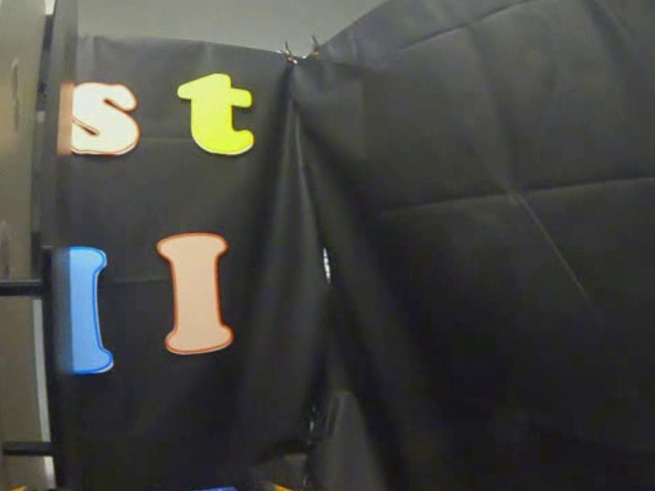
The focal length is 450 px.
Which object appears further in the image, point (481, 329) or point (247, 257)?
point (247, 257)

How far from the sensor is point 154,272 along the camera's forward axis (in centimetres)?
94.6

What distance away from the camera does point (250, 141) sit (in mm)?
1174

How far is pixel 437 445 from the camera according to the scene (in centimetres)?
76.0

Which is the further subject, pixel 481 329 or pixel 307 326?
pixel 307 326

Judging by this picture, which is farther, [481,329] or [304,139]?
[304,139]

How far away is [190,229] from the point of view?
101.9cm

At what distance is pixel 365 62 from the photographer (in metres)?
1.057

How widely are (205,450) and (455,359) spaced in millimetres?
624

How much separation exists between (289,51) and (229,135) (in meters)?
0.472

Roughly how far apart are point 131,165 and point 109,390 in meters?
0.619

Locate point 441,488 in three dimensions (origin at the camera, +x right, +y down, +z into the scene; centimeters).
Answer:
(27.2, 49.7, 72.0)

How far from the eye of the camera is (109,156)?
0.958 metres

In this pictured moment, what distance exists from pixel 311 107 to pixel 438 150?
480 mm

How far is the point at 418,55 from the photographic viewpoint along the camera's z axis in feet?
3.052

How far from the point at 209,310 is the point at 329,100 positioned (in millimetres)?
709

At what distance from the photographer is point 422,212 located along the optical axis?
886mm

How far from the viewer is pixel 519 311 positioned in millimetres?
717

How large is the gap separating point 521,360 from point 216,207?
79.4 centimetres

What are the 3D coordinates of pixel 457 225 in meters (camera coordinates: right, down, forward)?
(0.256, -0.049, 0.821)

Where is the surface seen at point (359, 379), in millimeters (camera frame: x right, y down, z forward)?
(87, 332, 956)
